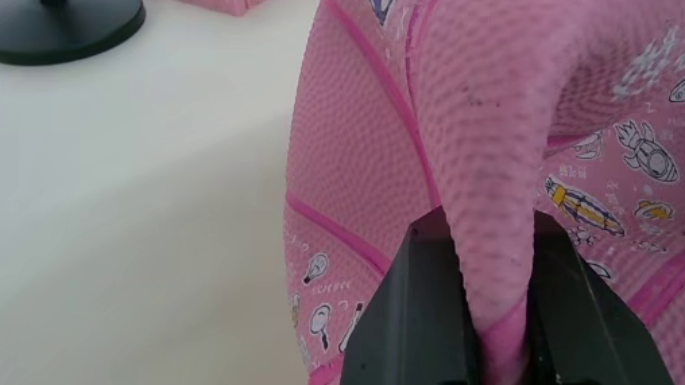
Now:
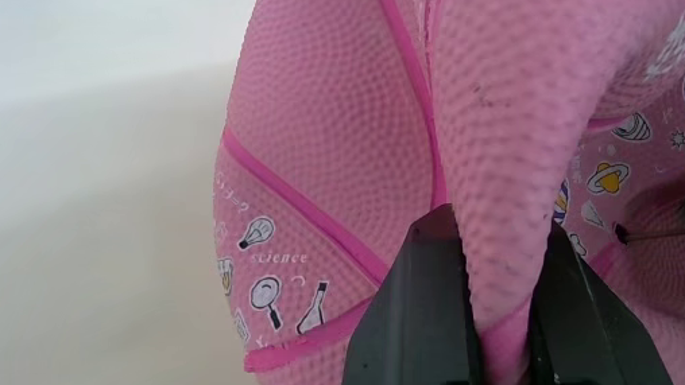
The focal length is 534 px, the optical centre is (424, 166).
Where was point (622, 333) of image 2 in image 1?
on the gripper
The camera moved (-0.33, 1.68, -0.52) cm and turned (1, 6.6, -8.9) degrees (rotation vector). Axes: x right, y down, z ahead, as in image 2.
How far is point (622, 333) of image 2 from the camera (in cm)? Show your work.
In image 1: it moves with the camera, so can't triangulate
Depth by eye ≈ 6.1 cm
